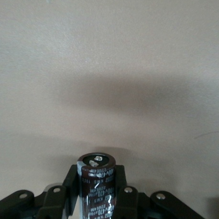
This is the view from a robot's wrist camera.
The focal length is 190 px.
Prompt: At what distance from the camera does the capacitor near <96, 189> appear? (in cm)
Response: Approximately 13.4 cm.

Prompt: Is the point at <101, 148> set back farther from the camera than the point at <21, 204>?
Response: Yes.

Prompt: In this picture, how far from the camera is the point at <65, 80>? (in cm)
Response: Approximately 16.9 cm.

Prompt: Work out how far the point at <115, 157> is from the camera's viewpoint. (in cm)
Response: Approximately 18.0 cm.

